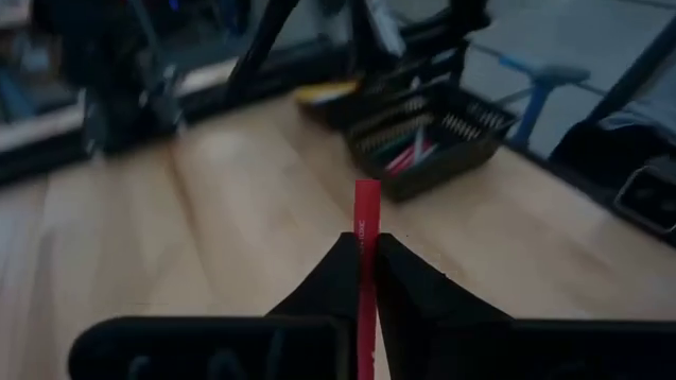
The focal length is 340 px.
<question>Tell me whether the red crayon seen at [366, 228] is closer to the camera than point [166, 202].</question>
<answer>yes</answer>
